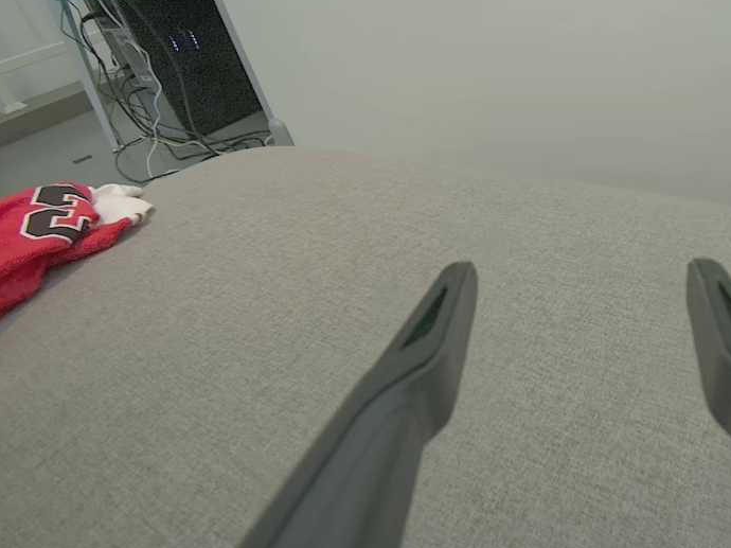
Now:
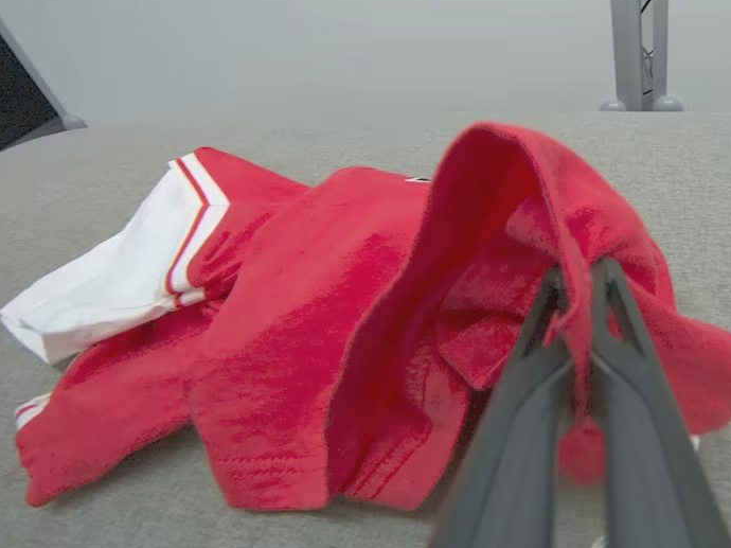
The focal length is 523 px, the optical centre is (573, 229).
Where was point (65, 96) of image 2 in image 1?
[272, 99]
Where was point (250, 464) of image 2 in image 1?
out of view
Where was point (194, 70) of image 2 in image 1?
[386, 93]
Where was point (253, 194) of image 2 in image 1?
hidden
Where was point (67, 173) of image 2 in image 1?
[264, 203]
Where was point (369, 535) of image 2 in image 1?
out of view
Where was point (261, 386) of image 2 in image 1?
out of view
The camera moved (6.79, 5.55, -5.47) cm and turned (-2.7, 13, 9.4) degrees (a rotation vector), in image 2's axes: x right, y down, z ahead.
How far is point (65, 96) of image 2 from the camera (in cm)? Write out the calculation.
Same point in image 1: (272, 99)
Lens distortion: too large to triangulate
Estimated depth ≈ 86.8 cm
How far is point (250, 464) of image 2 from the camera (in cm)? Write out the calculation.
Same point in image 1: out of view, so can't triangulate
Estimated depth ≈ 17.8 cm
